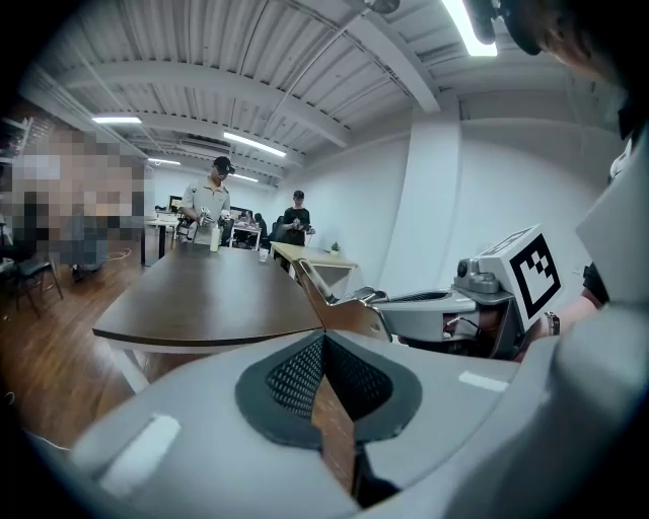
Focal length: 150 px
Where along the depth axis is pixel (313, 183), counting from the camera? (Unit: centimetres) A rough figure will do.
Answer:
331 centimetres, roughly.
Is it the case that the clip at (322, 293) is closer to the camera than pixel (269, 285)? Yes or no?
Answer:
yes
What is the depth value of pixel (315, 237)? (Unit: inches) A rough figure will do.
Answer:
Looks like 120 inches.
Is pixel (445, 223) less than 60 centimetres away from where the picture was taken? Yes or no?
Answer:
no
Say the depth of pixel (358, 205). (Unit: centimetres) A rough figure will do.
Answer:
Roughly 220 centimetres.
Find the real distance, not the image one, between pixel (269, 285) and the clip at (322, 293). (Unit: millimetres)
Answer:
Looks like 669 millimetres.
